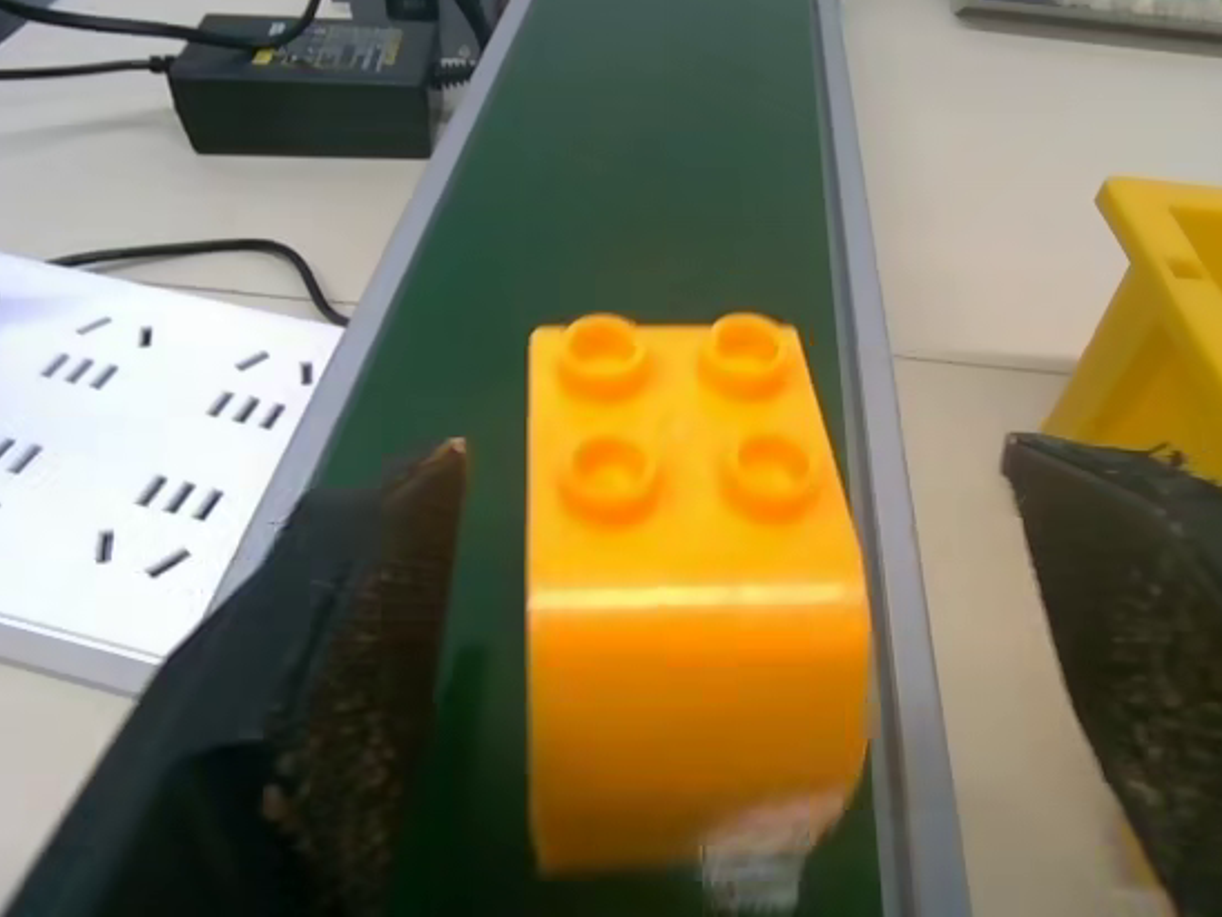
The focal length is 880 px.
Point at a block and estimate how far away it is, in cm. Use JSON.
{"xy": [687, 574], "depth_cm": 7.9}
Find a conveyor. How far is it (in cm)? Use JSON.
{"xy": [625, 134], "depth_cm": 20.7}
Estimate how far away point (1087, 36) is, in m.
0.453
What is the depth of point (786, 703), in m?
0.080
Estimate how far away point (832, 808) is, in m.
0.090
